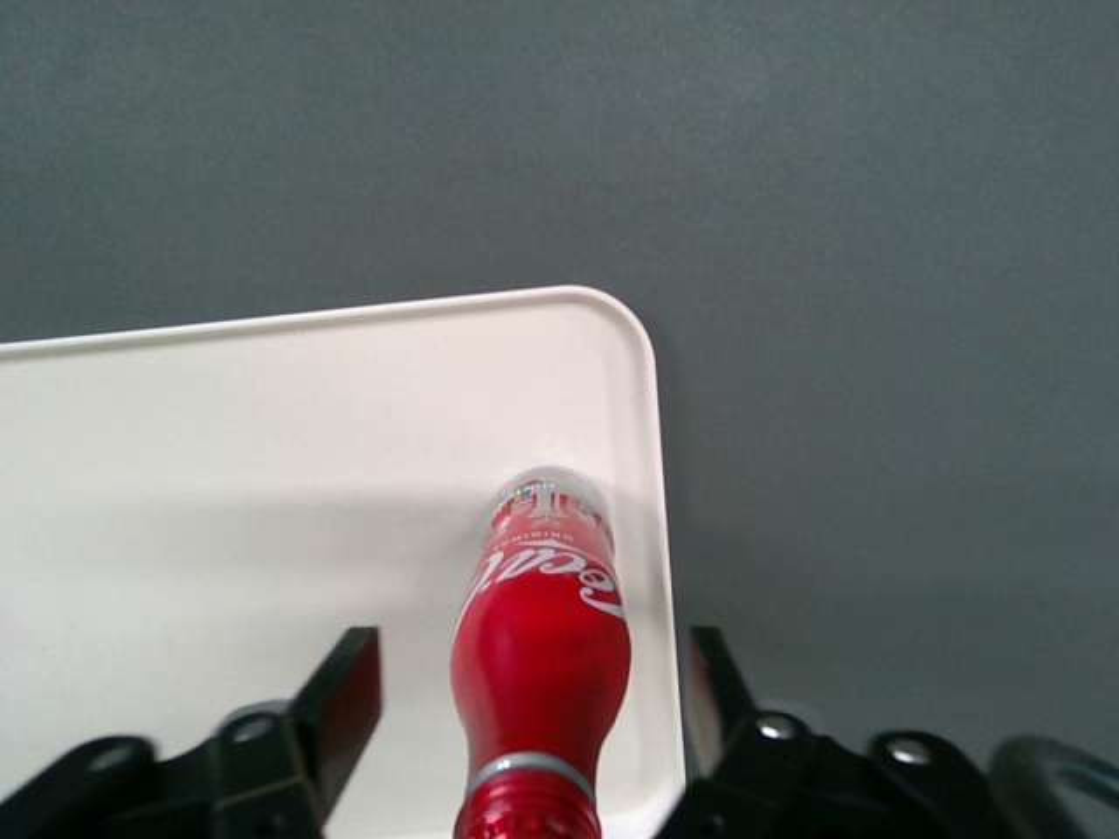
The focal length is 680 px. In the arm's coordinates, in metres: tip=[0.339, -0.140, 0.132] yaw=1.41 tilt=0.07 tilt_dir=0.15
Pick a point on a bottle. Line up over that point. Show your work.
Bottle: pixel (542, 637)
Going straight down, the gripper lands at: (525, 651)
Error right in the picture ≈ 0.004 m
Error up in the picture ≈ 0.005 m
Picture right, in the arm's axes = (cos(yaw), sin(yaw)) = (cos(1.41), sin(1.41)) = (0.160, 0.987)
Picture up, in the arm's axes = (-sin(yaw), cos(yaw)) = (-0.987, 0.160)
Move = error right · picture right + error up · picture up = 0.004 · (0.160, 0.987) + 0.005 · (-0.987, 0.160) = (-0.004, 0.005) m
Goal = tip + move = (0.339, -0.140) + (-0.004, 0.005) = (0.335, -0.135) m
Distance to move = √((-0.004)² + 0.005²) = 0.006 m
Already lined up (within 0.02 m)? 0.006 < 0.02, so yes
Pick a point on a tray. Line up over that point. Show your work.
Tray: pixel (228, 493)
Going straight down, the gripper lands at: (525, 651)
Error right in the picture ≈ -0.132 m
Error up in the picture ≈ 0.000 m
Picture right, in the arm's axes = (cos(yaw), sin(yaw)) = (cos(1.41), sin(1.41)) = (0.160, 0.987)
Picture up, in the arm's axes = (-sin(yaw), cos(yaw)) = (-0.987, 0.160)
Move = error right · picture right + error up · picture up = -0.132 · (0.160, 0.987) + 0.000 · (-0.987, 0.160) = (-0.021, -0.130) m
Goal = tip + move = (0.339, -0.140) + (-0.021, -0.130) = (0.318, -0.270) m
Distance to move = √((-0.021)² + (-0.130)²) = 0.132 m
Already lined up (within 0.02 m)? 0.132 ≥ 0.02, so no
